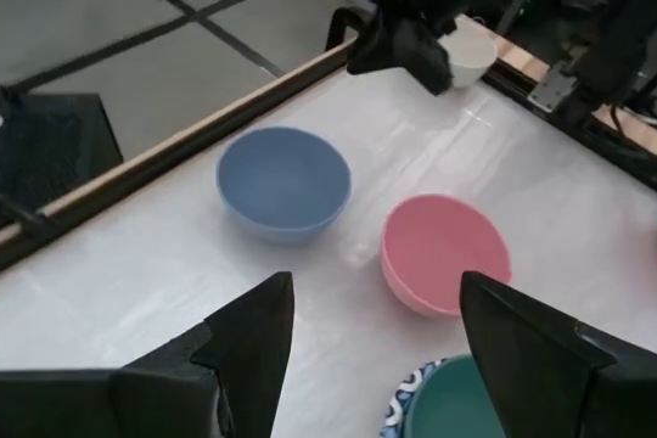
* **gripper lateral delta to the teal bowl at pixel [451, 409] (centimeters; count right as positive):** +10
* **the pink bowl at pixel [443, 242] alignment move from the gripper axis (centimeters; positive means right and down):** [+12, +14]
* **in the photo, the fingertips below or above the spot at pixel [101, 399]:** above
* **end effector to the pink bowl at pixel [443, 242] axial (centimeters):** 37
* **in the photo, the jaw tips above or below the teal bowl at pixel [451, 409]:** above
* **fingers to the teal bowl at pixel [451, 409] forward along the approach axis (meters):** 0.20
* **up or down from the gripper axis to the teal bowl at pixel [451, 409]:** down
